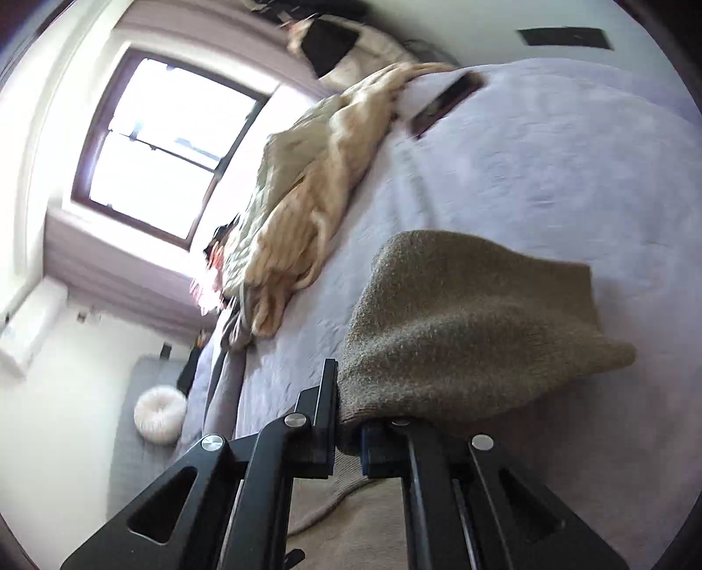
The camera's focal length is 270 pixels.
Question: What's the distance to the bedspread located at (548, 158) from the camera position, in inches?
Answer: Approx. 6.5 in.

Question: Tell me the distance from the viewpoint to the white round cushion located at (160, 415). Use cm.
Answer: Approx. 116.0 cm.

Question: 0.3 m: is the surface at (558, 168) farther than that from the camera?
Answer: No.

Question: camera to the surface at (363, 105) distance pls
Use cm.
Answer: Approx. 45.8 cm.

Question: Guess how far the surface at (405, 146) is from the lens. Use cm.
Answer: Approx. 38.6 cm.

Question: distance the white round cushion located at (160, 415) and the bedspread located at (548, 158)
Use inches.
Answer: Approx. 69.9 in.

